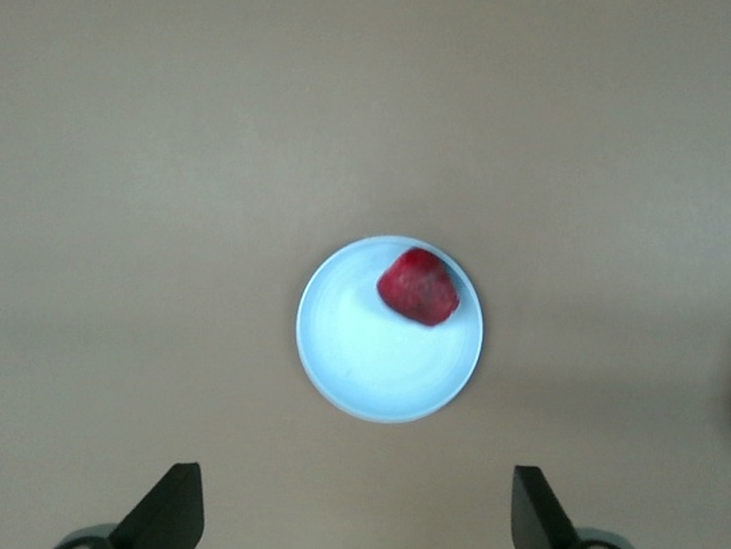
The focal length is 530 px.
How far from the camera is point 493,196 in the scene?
56.1cm

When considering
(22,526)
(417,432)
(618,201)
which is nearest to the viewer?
(618,201)

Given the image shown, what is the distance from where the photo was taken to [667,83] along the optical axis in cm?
53.4

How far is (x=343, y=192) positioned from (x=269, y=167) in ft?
0.280

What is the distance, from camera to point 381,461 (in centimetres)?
59.4

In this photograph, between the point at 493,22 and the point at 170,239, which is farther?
the point at 170,239

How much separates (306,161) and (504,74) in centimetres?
22.9

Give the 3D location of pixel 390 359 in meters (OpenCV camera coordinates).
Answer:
(0.028, 0.094, 0.579)

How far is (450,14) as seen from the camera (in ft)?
1.821

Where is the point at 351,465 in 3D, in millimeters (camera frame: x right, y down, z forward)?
(-16, 220, 598)

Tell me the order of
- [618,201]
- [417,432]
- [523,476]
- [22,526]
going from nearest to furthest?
[523,476] < [618,201] < [417,432] < [22,526]

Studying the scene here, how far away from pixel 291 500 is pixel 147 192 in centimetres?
39.0

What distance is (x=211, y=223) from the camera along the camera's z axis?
598 mm

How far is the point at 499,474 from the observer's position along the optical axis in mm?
579

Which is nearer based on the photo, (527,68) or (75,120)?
(527,68)

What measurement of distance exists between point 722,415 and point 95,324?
0.713m

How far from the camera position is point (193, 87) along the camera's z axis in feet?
1.939

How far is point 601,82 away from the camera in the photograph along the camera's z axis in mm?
542

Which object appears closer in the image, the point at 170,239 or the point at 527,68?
the point at 527,68

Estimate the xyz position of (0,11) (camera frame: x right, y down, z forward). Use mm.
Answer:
(-401, -289, 611)

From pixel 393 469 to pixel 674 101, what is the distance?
1.635ft

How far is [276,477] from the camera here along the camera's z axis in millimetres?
609

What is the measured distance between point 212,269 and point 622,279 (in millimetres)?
451
